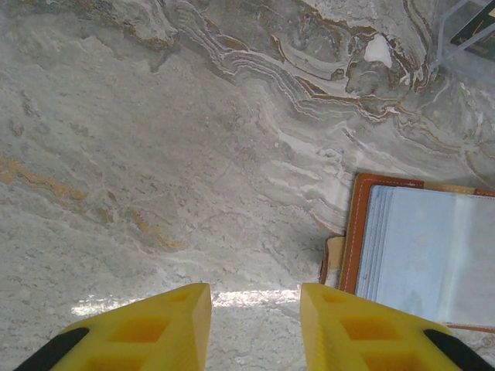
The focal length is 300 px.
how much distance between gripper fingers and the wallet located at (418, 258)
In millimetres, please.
Around 156 mm, I'd say.
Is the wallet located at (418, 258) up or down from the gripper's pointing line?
It's down in the gripper's frame.
